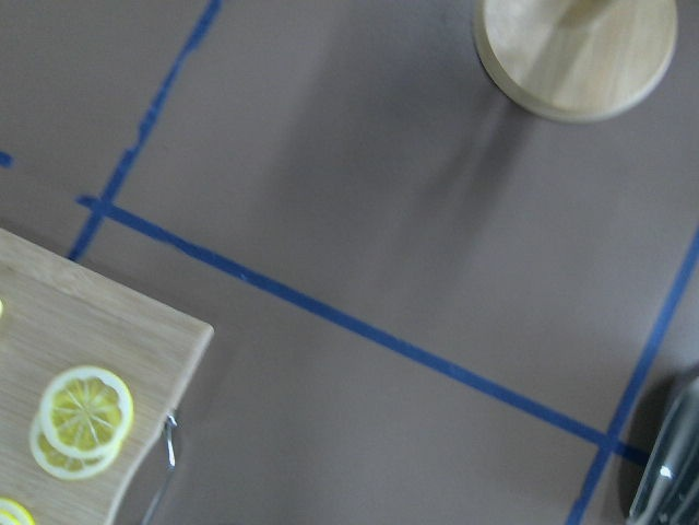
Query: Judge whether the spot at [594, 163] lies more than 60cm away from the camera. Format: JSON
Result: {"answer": false}
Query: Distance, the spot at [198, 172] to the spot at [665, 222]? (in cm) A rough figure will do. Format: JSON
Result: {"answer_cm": 34}
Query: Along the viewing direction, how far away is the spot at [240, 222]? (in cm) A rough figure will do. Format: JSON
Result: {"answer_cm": 36}
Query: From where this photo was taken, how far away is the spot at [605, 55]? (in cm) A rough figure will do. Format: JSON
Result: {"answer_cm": 37}
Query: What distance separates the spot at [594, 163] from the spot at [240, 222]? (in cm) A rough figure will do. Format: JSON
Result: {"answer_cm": 26}
